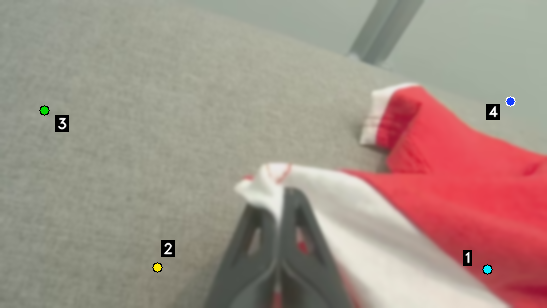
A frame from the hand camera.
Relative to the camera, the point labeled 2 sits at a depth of 151 millimeters.
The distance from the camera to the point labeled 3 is 184 millimeters.
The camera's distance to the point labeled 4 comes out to 795 millimeters.
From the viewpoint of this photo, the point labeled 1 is 121 millimeters away.
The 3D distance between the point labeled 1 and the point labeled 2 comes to 110 millimeters.
